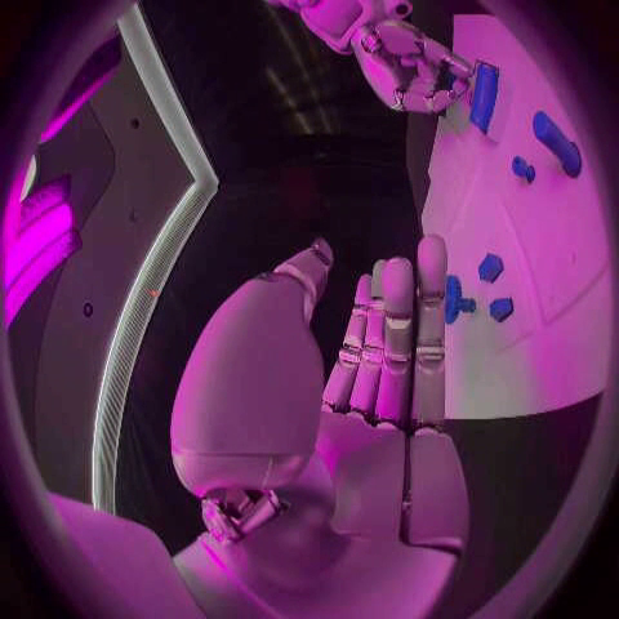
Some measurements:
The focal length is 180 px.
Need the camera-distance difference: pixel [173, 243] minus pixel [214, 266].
145 millimeters.

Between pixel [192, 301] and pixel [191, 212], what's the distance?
734 millimeters.

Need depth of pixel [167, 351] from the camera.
876 millimeters.

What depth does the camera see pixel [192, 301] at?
930 millimeters.

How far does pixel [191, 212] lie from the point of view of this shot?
1197 millimeters.

